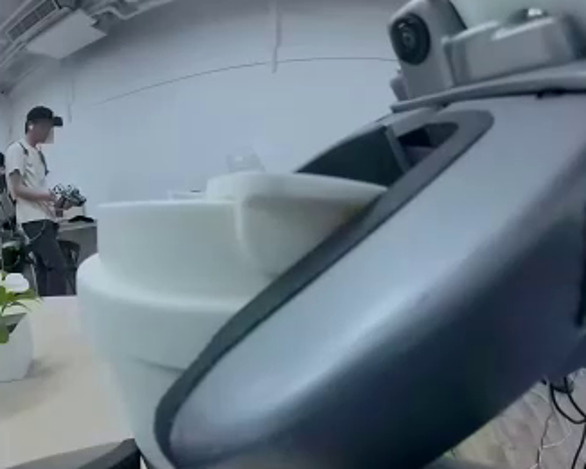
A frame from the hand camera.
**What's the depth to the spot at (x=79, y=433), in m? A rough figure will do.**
0.15m

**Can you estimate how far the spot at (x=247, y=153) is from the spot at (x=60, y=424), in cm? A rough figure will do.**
237cm

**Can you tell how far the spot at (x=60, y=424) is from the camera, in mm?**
147mm

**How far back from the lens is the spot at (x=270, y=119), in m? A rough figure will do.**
2.30m

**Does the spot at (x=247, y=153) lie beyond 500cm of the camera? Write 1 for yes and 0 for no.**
0

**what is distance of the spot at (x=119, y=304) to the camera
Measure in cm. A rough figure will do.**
4cm

